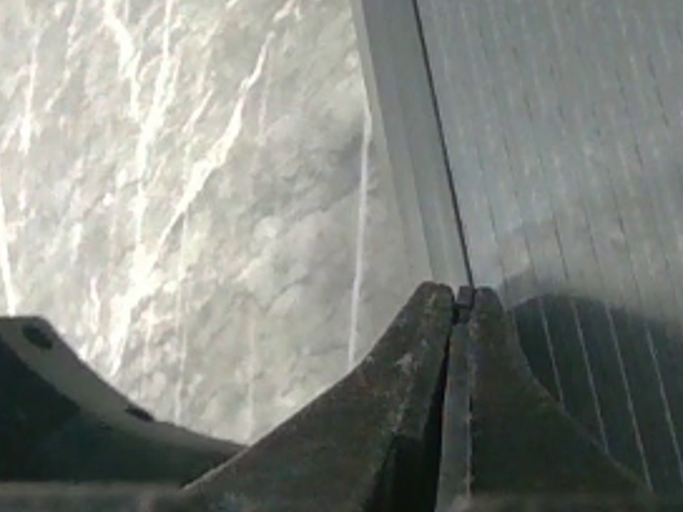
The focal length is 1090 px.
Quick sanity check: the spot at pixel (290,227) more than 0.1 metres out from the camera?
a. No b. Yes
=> b. Yes
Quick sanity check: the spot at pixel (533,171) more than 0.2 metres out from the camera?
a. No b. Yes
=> a. No
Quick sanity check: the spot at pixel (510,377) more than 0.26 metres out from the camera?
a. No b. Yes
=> a. No
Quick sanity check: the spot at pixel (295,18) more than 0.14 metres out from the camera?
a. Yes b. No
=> a. Yes
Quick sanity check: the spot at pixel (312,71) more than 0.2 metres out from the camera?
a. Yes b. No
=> a. Yes
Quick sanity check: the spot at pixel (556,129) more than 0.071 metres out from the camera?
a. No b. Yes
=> b. Yes
